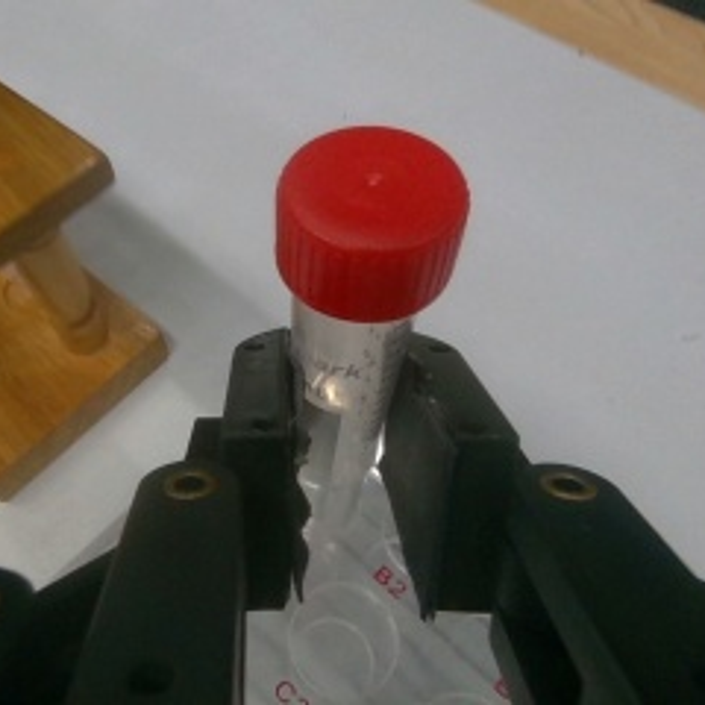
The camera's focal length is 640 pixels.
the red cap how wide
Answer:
1.6 centimeters
